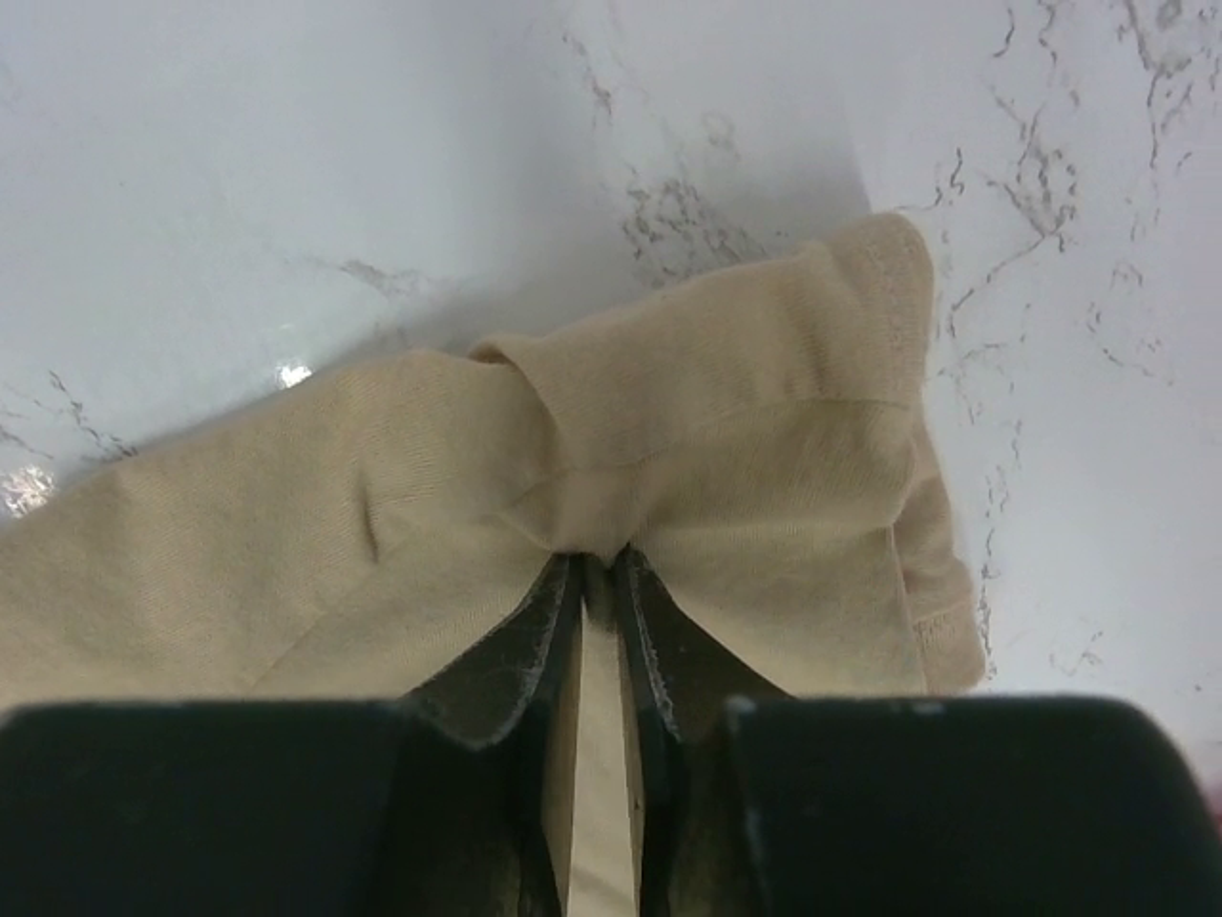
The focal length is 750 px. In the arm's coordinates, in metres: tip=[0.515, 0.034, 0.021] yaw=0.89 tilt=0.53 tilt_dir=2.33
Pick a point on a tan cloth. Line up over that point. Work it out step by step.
Tan cloth: pixel (325, 545)
Where the gripper would land: (597, 564)
Error right in the picture ≈ -0.052 m
Error up in the picture ≈ 0.007 m
Picture right, in the arm's axes = (cos(yaw), sin(yaw)) = (cos(0.89), sin(0.89)) = (0.629, 0.777)
Picture up, in the arm's axes = (-sin(yaw), cos(yaw)) = (-0.777, 0.629)
Move = error right × picture right + error up × picture up = -0.052 × (0.629, 0.777) + 0.007 × (-0.777, 0.629) = (-0.038, -0.036) m
Target = tip + move = (0.515, 0.034) + (-0.038, -0.036) = (0.477, -0.002) m
Distance to move = √((-0.038)² + (-0.036)²) = 0.052 m
Lined up before the move (within 0.02 m)? 0.052 ≥ 0.02, so no
